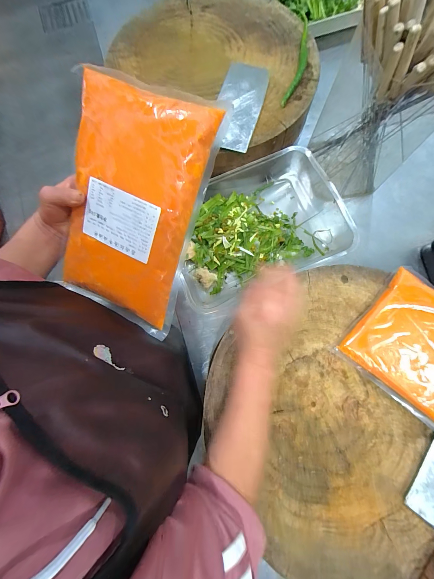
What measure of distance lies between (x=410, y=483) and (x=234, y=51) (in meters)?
0.84

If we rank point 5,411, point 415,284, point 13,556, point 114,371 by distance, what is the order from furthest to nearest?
point 415,284 → point 114,371 → point 5,411 → point 13,556

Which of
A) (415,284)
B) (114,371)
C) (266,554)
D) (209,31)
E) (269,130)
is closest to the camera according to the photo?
(114,371)

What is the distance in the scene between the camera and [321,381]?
14.75 inches

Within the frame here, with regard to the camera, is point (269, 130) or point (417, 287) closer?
point (417, 287)

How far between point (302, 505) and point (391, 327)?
0.28 m

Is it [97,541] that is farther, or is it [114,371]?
[114,371]

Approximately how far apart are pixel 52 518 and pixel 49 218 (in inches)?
12.62

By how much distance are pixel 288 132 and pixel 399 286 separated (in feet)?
1.20

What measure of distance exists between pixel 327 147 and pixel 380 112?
0.14 m

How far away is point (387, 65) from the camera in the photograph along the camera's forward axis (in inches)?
11.84

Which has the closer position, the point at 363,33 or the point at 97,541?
the point at 97,541

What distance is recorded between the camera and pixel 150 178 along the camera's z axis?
0.858 feet

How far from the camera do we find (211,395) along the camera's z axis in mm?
372

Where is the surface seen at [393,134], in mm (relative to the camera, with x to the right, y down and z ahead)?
(299, -263, 410)

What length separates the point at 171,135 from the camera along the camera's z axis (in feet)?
0.80

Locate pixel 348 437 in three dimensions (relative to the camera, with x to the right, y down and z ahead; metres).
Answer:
(0.194, 0.219, 0.356)

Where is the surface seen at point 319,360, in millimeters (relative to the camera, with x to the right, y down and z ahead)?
(161, 113, 381)

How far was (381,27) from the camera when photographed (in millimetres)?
296

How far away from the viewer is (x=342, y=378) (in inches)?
14.75

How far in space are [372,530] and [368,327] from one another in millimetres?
273

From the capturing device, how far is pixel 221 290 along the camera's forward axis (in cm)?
50.7

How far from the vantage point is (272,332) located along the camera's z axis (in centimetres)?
31.0
